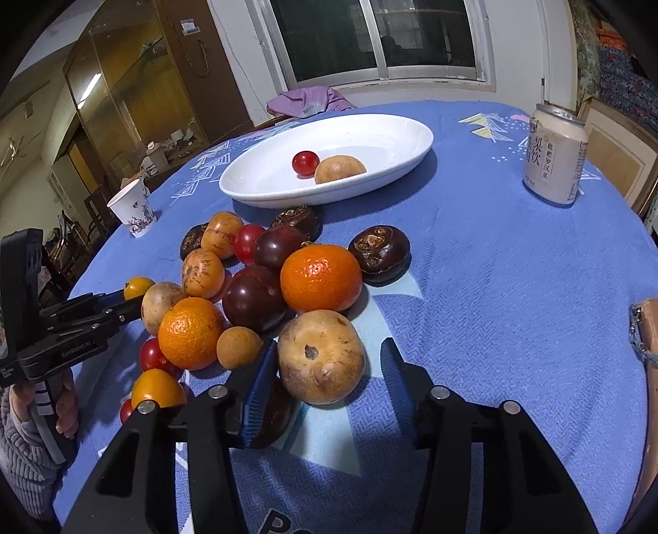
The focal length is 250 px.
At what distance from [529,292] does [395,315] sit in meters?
0.092

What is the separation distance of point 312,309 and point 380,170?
0.404ft

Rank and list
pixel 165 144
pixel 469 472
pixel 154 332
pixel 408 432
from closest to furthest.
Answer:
1. pixel 469 472
2. pixel 408 432
3. pixel 154 332
4. pixel 165 144

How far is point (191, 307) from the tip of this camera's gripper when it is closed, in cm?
8.6

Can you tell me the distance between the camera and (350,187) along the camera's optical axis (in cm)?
18.8

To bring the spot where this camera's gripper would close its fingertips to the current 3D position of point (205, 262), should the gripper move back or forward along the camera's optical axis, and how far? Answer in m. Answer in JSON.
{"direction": "forward", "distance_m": 0.046}

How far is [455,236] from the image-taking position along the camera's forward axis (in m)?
0.171

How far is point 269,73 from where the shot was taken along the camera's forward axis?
1.030 m

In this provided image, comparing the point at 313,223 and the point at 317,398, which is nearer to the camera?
the point at 317,398

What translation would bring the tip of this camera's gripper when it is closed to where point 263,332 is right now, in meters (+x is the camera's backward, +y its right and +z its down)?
(-0.015, -0.041, -0.006)

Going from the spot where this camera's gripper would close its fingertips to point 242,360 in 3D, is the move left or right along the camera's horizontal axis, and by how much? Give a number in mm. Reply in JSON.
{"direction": "left", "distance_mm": 48}

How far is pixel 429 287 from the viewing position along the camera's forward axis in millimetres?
150

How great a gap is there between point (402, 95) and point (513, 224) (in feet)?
4.112

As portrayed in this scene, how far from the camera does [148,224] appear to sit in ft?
1.116

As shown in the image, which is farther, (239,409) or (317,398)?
(317,398)

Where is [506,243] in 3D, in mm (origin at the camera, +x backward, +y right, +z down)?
(-154, 130, -27)

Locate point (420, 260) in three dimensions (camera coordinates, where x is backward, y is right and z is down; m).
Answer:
(-0.163, 0.060, -0.013)

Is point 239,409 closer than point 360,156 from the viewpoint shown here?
Yes

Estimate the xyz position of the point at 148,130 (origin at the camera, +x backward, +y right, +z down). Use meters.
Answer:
(-1.116, -1.197, -0.981)

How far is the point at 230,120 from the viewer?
3.669 ft

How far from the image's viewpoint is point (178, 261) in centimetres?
24.2

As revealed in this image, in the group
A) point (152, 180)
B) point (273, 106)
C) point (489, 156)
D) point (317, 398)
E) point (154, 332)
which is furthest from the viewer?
point (152, 180)

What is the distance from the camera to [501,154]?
0.793 ft

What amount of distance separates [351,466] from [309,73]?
1663 millimetres

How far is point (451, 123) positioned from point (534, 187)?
23.0 cm

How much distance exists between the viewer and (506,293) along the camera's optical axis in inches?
5.10

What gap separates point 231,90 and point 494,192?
1498 mm
